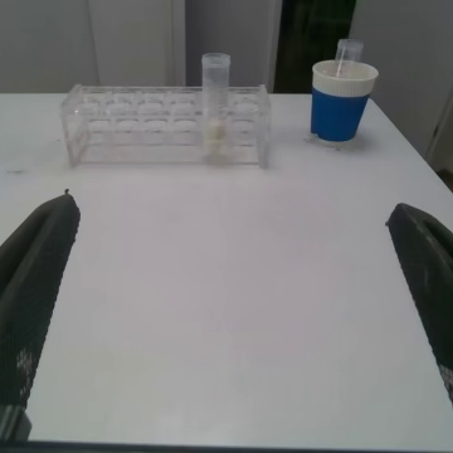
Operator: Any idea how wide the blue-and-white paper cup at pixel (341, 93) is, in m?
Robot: approx. 0.064 m
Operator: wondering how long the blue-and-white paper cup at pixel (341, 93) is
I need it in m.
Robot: approx. 0.097 m
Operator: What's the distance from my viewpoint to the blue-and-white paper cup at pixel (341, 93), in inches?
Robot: approx. 19.0 in
